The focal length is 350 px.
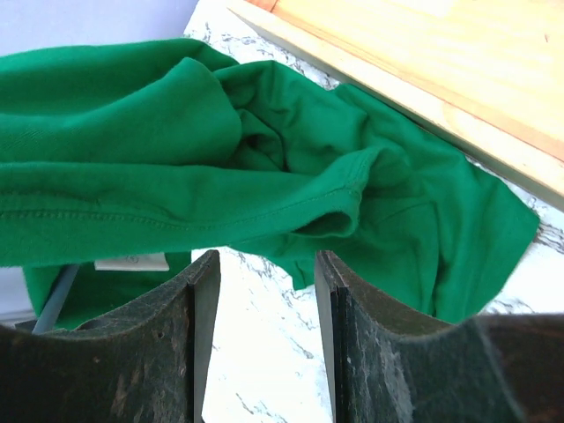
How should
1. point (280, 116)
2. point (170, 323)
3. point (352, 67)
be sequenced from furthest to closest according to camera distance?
1. point (280, 116)
2. point (352, 67)
3. point (170, 323)

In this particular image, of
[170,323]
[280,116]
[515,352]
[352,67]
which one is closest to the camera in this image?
[515,352]

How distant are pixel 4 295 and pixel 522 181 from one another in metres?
0.83

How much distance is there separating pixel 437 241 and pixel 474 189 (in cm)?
4.3

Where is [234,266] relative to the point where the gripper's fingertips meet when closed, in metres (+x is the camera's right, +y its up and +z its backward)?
(-0.050, -0.044, -0.254)

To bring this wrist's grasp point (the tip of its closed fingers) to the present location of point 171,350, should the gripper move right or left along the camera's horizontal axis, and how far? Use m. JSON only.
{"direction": "left", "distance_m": 0.020}

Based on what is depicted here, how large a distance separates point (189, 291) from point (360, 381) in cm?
5.2

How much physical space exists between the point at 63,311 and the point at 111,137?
9.0 centimetres

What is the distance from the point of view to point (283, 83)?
316mm

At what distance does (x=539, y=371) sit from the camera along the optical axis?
1.23 inches

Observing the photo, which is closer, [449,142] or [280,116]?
[449,142]

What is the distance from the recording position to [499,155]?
0.21 m

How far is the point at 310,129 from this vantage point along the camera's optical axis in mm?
321

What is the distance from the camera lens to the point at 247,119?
29.6cm

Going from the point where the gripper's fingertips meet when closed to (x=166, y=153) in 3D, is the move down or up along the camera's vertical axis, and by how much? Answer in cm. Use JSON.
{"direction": "up", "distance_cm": 5.4}

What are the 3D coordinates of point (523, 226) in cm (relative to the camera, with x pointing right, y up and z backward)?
(16.0, -0.9, -22.9)

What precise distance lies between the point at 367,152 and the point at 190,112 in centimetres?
12.1

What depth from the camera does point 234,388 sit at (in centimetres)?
38.3

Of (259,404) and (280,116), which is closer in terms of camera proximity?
(280,116)

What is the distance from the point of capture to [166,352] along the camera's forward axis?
0.08 meters

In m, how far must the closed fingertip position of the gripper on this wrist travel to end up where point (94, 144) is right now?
0.11

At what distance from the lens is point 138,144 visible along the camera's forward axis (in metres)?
0.20

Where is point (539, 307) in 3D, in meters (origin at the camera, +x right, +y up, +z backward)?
(0.172, -0.064, -0.230)

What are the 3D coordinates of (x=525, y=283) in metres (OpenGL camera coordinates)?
(0.167, -0.048, -0.236)

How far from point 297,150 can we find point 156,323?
0.28m

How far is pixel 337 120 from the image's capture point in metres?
0.30
